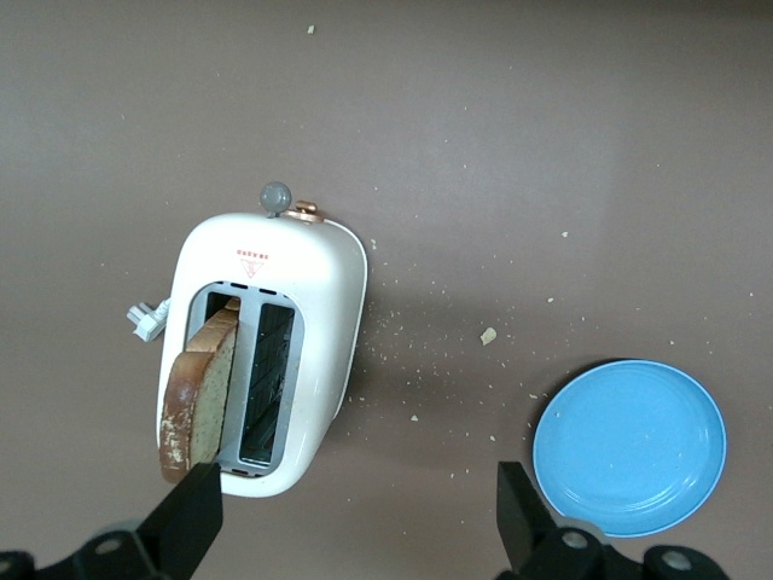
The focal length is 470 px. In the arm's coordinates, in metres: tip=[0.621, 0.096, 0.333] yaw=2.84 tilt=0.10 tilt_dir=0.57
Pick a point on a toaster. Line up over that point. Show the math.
Toaster: at (261, 351)
Spot straight below the gripper: (402, 300)
Gap right in the picture ≈ -0.104 m
Gap up in the picture ≈ -0.015 m
Picture right, in the arm's axes = (cos(yaw), sin(yaw)) = (cos(2.84), sin(2.84)) = (-0.955, 0.297)
Picture up, in the arm's axes = (-sin(yaw), cos(yaw)) = (-0.297, -0.955)
Move = gap right * picture right + gap up * picture up = -0.104 * (-0.955, 0.297) + (-0.015) * (-0.297, -0.955) = (0.104, -0.017) m
Target = tip + move = (0.621, 0.096) + (0.104, -0.017) = (0.725, 0.079) m
Distance to move = sqrt(0.104^2 + (-0.017)^2) = 0.105 m
Lined up before the move (within 0.02 m)? 0.105 >= 0.02, so no
